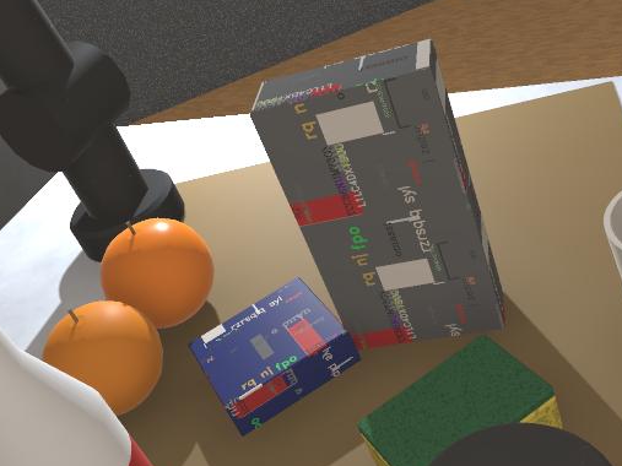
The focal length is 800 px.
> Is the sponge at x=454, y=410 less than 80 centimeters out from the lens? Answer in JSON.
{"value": true}
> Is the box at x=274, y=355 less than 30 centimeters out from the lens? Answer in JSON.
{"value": false}
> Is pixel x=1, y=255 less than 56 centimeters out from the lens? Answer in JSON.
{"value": false}
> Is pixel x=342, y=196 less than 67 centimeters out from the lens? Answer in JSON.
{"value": true}
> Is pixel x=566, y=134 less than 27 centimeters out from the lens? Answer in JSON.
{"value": false}
